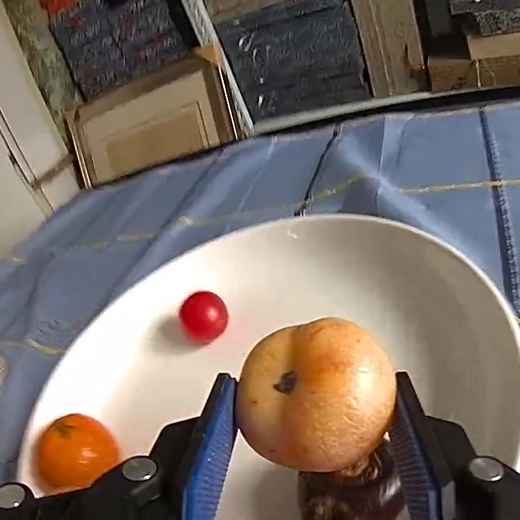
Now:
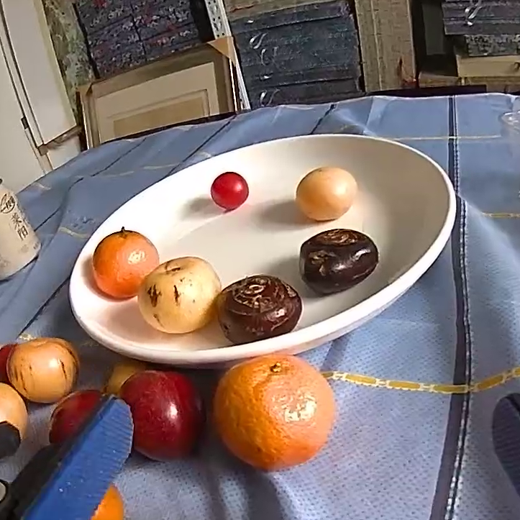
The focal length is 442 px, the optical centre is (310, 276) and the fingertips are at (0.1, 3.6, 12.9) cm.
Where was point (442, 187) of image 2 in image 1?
[502, 328]
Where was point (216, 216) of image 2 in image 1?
[189, 352]
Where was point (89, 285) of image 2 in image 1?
[39, 476]
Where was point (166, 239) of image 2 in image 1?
[126, 392]
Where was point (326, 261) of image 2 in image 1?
[335, 518]
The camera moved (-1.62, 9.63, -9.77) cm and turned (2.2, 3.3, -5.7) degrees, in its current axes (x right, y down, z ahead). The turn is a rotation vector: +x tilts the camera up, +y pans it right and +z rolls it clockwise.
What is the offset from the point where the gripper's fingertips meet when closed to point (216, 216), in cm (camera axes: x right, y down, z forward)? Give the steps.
In image 1: (189, 352)
Lens distortion: small
With the camera's turn undone = (189, 352) rotated by (-2.2, -3.3, 5.7) degrees = (152, 357)
Parallax in y = 357 - 216 = 141 px
Pixels from centre = 357 - 276 = 81 px
Depth = (focal length * move down - pixels from centre * move ahead) / parallax = (442 * 9.63 - 81 * (-9.77)) / 141 = (4256.46 - (-791.37)) / 141 = 5047.83 / 141 = 35.8 cm
Right of the camera ~ -7.7 cm
Down from the camera ~ -5.0 cm
Offset = (right, down, depth) - fingertips = (-7.7, -5.0, 35.8) - (0.1, 3.6, 12.9) = (-7.8, -8.6, 22.9) cm
If I closed now, would that point be between the fingertips? no
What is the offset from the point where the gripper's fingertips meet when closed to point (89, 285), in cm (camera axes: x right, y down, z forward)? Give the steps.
In image 1: (39, 476)
Lens distortion: too large to triangulate
Depth ~ 26.8 cm
Right of the camera ~ -14.7 cm
Down from the camera ~ 0.6 cm
Offset = (right, down, depth) - fingertips = (-14.7, 0.6, 26.8) - (0.1, 3.6, 12.9) = (-14.8, -3.0, 13.9) cm
If I closed now, would that point be between the fingertips? no
